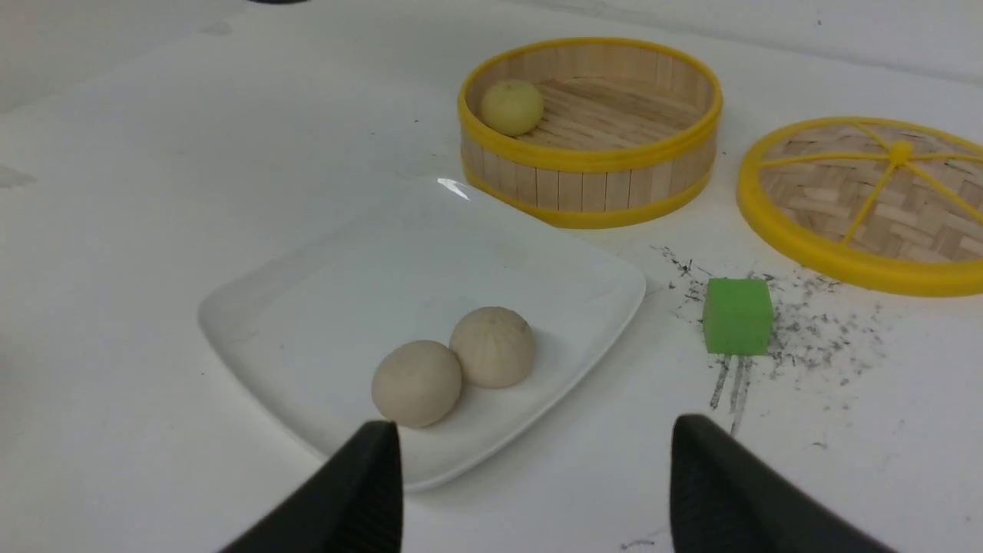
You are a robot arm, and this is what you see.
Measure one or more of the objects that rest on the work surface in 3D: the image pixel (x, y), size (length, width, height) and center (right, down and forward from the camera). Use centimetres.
green block: [738, 316]; [3.9, 3.1, 3.3]; [15.2, 2.8, 43.4] cm

